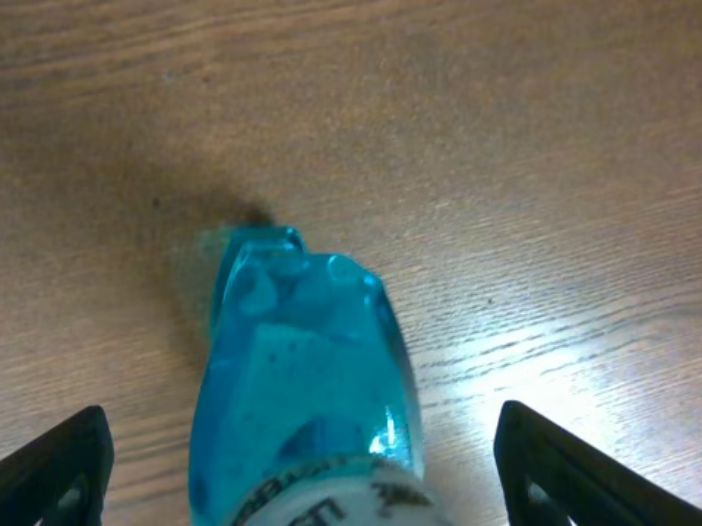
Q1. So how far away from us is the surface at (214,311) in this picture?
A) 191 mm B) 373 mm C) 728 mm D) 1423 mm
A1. A)

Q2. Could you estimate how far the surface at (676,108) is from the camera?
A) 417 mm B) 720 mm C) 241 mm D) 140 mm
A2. C)

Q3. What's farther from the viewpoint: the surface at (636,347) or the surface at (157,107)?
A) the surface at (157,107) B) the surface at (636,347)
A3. B)

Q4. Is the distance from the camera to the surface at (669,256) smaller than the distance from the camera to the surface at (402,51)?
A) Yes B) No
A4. B)

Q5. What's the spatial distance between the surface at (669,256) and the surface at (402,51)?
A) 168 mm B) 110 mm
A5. A)

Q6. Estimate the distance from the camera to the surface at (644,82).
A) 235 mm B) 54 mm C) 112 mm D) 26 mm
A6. A)

